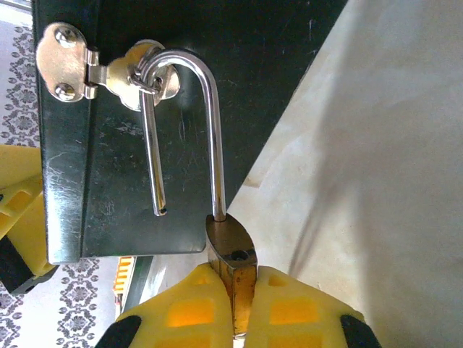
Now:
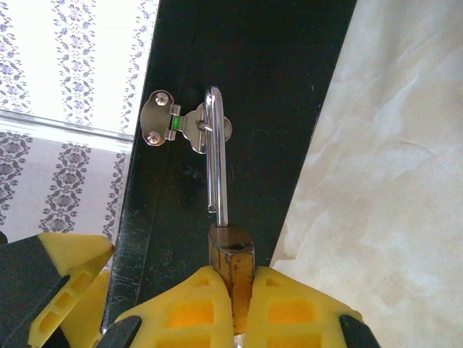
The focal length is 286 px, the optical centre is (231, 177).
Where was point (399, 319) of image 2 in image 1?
[356, 270]
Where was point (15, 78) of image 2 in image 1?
out of view
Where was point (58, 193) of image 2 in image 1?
[20, 87]
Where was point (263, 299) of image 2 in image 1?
on the gripper
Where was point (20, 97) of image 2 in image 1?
out of view
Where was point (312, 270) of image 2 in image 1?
[274, 202]
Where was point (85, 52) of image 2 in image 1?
out of view
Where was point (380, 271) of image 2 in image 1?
[347, 217]
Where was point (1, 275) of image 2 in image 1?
out of view
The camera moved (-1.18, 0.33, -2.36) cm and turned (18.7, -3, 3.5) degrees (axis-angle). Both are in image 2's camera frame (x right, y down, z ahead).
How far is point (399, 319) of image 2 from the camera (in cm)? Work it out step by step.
Match in image 1: (356, 270)
Lens distortion: small
Corrected for the turn = (356, 270) rotated by (-18.7, 3, -3.5) degrees = (409, 384)
Shift in y = 384 − 319 = 65 px
Pixels from centre = 384 − 177 = 207 px
Depth = (focal length × move down − pixels from centre × move ahead) / shift = (286 × 0.33 − 207 × (-2.36)) / 65 = (94.38 − (-488.52)) / 65 = 582.9 / 65 = 9.0 cm
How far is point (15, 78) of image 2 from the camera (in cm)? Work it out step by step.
Match in image 1: out of view, so can't triangulate
Estimated depth ≈ 60.5 cm
